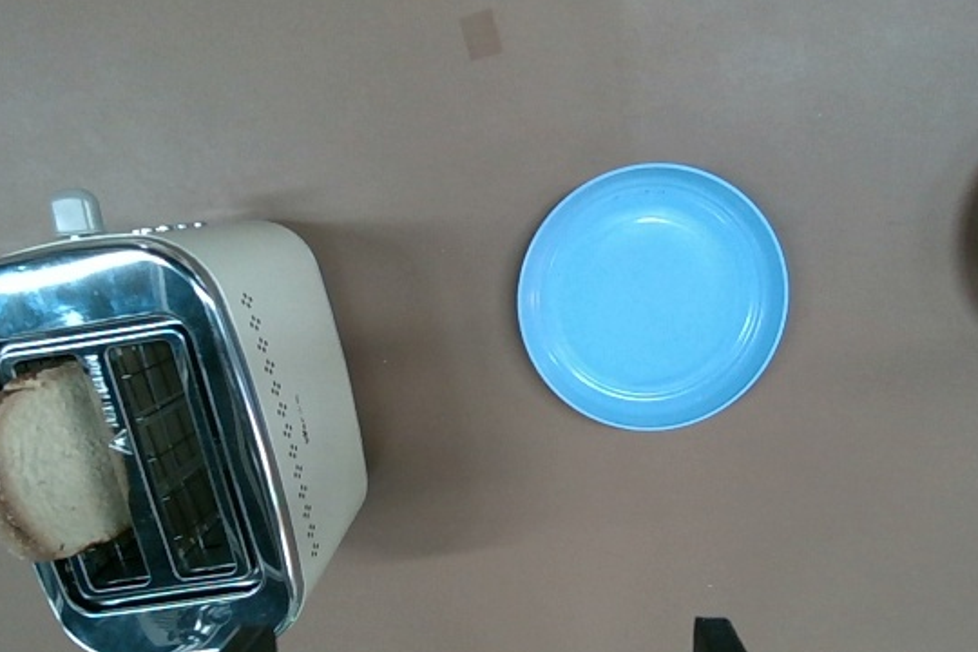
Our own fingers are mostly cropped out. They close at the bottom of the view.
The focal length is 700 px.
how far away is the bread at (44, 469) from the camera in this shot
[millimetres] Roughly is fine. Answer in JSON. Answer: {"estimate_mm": 363}
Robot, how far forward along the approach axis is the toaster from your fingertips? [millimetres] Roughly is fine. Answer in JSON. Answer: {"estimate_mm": 208}
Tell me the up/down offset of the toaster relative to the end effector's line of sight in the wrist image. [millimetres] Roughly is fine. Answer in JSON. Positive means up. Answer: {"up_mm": 65}
